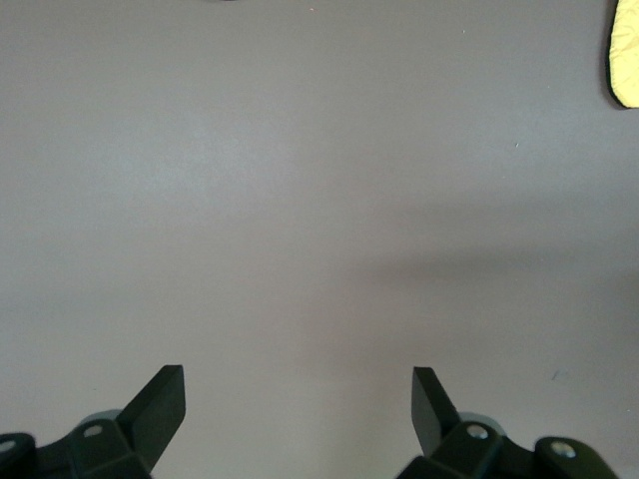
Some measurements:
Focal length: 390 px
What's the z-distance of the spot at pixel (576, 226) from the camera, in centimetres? About 58.5cm from the camera.
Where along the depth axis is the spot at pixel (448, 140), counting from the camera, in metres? The camera is 0.566m from the spot at pixel (448, 140).
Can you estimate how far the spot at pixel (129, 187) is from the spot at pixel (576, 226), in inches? Around 26.8in, point to point.
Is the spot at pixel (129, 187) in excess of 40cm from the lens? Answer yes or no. yes
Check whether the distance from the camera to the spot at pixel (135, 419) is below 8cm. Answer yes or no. no
